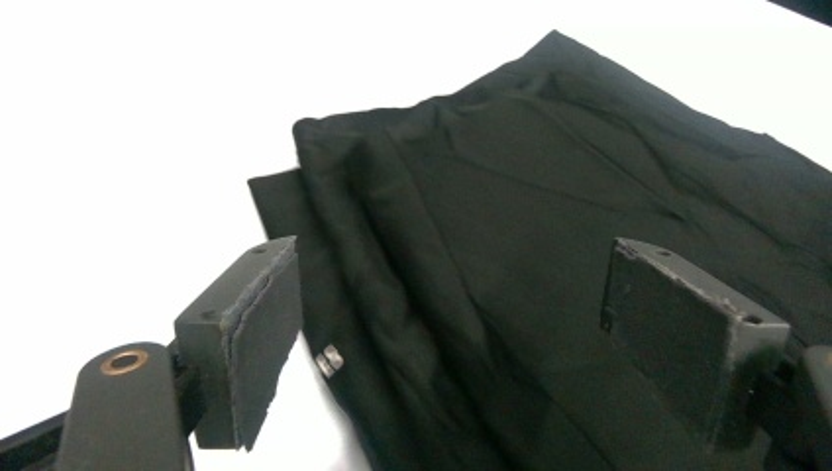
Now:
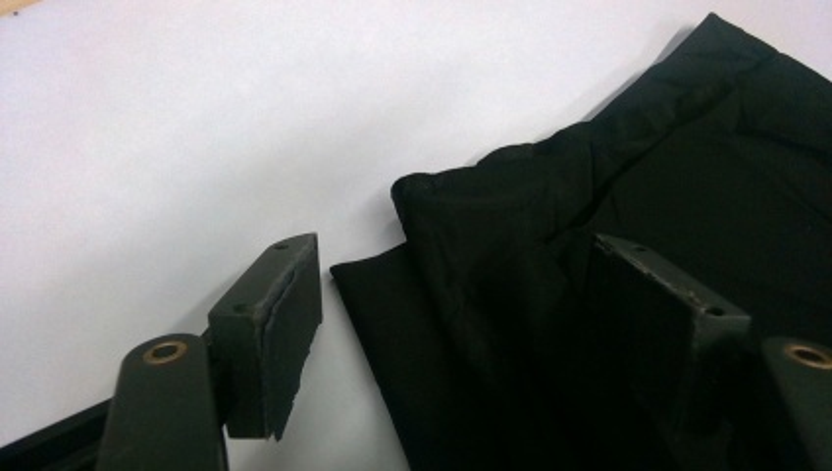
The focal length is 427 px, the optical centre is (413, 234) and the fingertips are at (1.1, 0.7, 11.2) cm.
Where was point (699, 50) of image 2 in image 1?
[540, 53]
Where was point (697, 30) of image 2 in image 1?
[542, 41]
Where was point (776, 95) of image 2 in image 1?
[587, 76]
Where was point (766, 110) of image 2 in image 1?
[576, 89]
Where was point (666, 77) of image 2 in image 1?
[512, 69]
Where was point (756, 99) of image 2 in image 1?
[573, 79]
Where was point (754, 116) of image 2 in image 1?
[571, 90]
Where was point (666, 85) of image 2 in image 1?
[511, 74]
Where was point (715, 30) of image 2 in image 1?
[554, 41]
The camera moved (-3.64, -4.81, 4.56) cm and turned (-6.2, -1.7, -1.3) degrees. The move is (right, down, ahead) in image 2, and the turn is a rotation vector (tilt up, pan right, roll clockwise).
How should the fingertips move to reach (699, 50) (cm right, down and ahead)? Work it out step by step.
Match in image 1: (540, 53)
Lens distortion: small
Without the rotation = (540, 53) rotated by (6.2, 1.7, 1.3) degrees = (566, -3)
Shift in x = 566 − 699 = -133 px
Pixels from centre = 566 − 413 = 153 px
Depth = (focal length × move right − pixels from centre × move ahead) ÷ shift = (427 × (-3.64) − 153 × 4.56) ÷ (-133) = (-1554.28 − 697.68) ÷ (-133) = -2251.96 ÷ (-133) = 16.9 cm
Right of the camera ≈ 11.5 cm
Down from the camera ≈ -7.4 cm
From the fingertips = (right, down, depth) − fingertips = (11.5, -7.4, 16.9) − (1.1, 0.7, 11.2) = (10.4, -8.1, 5.7) cm
Between the fingers? no
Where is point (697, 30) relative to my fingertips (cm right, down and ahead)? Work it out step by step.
Match in image 1: (542, 41)
Lens distortion: small
Without the rotation = (542, 41) rotated by (6.2, 1.7, 1.3) degrees = (569, -17)
Shift in x = 569 − 697 = -128 px
Pixels from centre = 569 − 413 = 156 px
Depth = (focal length × move right − pixels from centre × move ahead) ÷ shift = (427 × (-3.64) − 156 × 4.56) ÷ (-128) = (-1554.28 − 711.36) ÷ (-128) = -2265.64 ÷ (-128) = 17.7 cm
Right of the camera ≈ 11.9 cm
Down from the camera ≈ -8.6 cm
From the fingertips = (right, down, depth) − fingertips = (11.9, -8.6, 17.7) − (1.1, 0.7, 11.2) = (10.8, -9.3, 6.5) cm
Between the fingers? no
